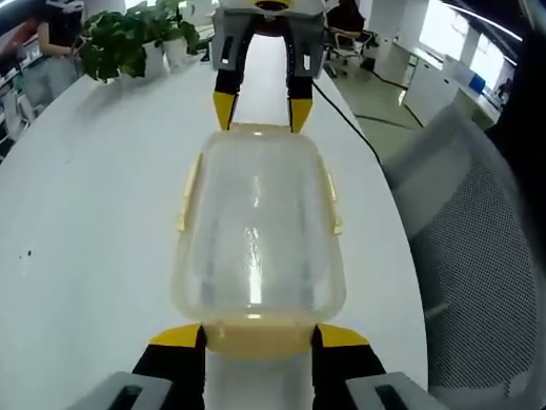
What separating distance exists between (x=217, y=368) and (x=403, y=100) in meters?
3.285

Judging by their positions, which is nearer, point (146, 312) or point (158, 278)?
point (146, 312)

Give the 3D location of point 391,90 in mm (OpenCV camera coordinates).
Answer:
(1795, -1771, 2707)

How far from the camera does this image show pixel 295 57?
0.170 m

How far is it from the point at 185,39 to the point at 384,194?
0.654 metres

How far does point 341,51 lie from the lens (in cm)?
308.0

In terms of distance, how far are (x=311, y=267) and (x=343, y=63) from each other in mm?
3953

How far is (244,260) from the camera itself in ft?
0.665

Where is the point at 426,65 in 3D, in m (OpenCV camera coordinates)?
(1.822, -1.698, 1.783)

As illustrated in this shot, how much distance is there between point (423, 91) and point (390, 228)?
277.7 centimetres

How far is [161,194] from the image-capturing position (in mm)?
279

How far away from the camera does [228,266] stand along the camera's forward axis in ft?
0.654

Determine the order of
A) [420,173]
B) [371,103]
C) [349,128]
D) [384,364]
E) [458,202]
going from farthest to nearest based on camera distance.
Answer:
[371,103] → [349,128] → [420,173] → [458,202] → [384,364]

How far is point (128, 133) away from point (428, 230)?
1.823 feet

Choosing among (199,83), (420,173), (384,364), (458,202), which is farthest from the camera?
(199,83)

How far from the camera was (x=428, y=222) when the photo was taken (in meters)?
0.274

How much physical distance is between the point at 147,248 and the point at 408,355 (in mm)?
333

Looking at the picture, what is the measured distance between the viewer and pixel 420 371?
161 millimetres

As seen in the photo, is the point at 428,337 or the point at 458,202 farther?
the point at 458,202

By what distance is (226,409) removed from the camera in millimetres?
139

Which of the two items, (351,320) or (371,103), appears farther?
(371,103)

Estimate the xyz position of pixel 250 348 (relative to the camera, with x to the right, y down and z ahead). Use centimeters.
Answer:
(-1.2, 8.1, 10.7)

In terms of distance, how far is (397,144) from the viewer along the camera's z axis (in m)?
1.795
